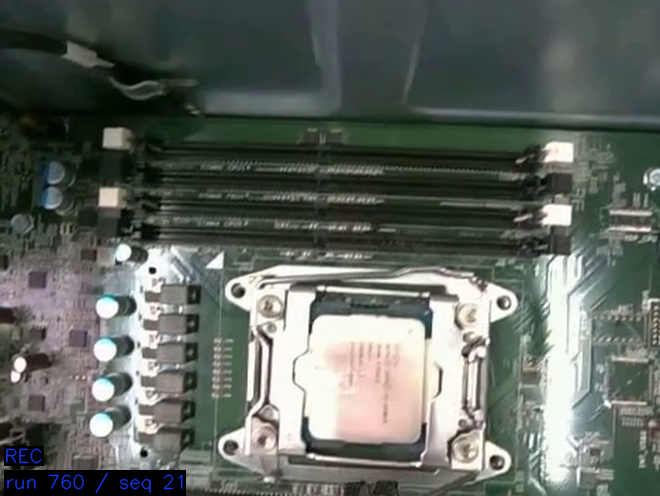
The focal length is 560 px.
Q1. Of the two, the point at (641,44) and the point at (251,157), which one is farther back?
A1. the point at (251,157)

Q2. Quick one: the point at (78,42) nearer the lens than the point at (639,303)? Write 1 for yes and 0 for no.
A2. 1

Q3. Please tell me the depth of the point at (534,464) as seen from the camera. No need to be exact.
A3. roughly 0.19 m

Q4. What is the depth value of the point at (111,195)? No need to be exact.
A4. roughly 0.19 m

